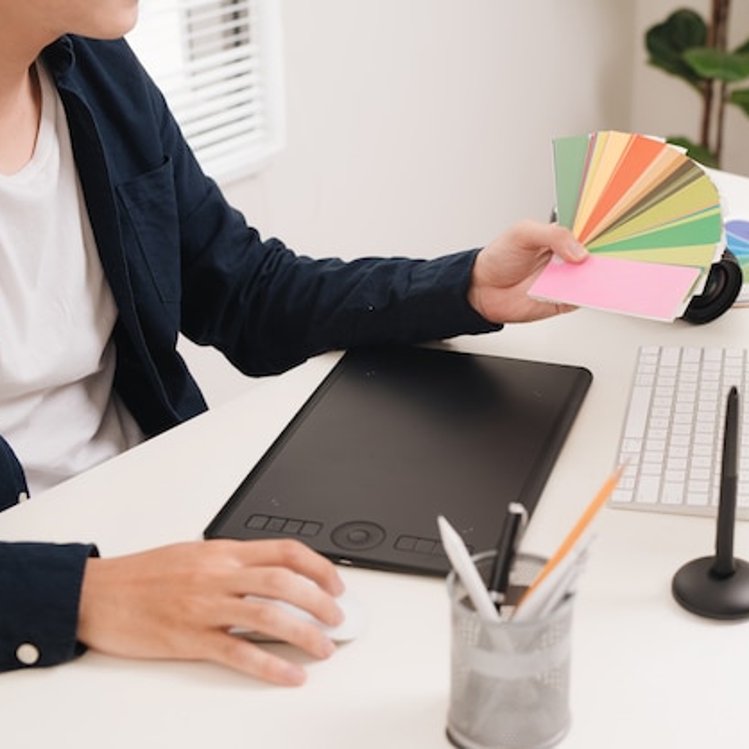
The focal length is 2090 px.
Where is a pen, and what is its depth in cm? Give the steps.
Pixel: (728, 488)
Edge pixels: (723, 576), (733, 387)
Apparent span = √((733 − 723)² + (576 − 387)²) = 189 px
Real span ≈ 15.0 cm
Distance from the camera = focal length × real span ÷ apparent span = 2090 × 15.0 ÷ 189 = 165.9 cm
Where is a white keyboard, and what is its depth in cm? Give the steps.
Pixel: (690, 430)
Edge pixels: (665, 511), (717, 348)
Apparent span = √((717 − 665)² + (511 − 348)²) = 171 px
Real span ≈ 15.7 cm
Distance from the camera = focal length × real span ÷ apparent span = 2090 × 15.7 ÷ 171 = 191.9 cm
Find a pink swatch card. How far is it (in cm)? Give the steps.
Pixel: (619, 285)
Edge pixels: (534, 282), (692, 291)
Apparent span = √((692 − 534)² + (291 − 282)²) = 158 px
Real span ≈ 14.3 cm
Distance from the camera = focal length × real span ÷ apparent span = 2090 × 14.3 ÷ 158 = 189.2 cm
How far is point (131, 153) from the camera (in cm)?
209.4
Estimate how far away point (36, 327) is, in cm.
200.0
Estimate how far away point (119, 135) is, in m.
2.082
